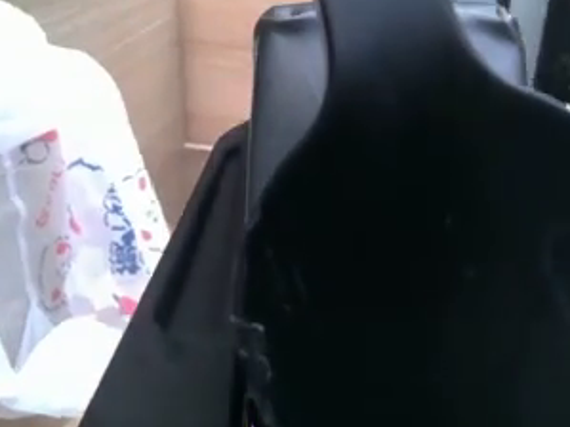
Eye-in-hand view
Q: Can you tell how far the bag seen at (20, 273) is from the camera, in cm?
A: 55.2 centimeters
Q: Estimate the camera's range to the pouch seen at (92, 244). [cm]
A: 55.2 centimeters
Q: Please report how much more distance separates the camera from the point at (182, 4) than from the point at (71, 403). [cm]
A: 36.8 centimeters
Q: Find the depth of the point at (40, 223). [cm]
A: 56.1 centimeters
